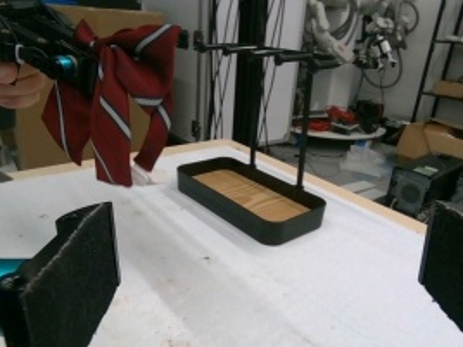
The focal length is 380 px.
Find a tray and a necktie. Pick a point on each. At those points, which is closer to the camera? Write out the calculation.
Tray: at (266, 206), depth ≈ 47.1 cm
Necktie: at (83, 119), depth ≈ 27.6 cm
Depths: 27.6 < 47.1
Answer: necktie
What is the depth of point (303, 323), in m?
0.30
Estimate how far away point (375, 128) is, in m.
3.00
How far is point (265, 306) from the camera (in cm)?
31.8
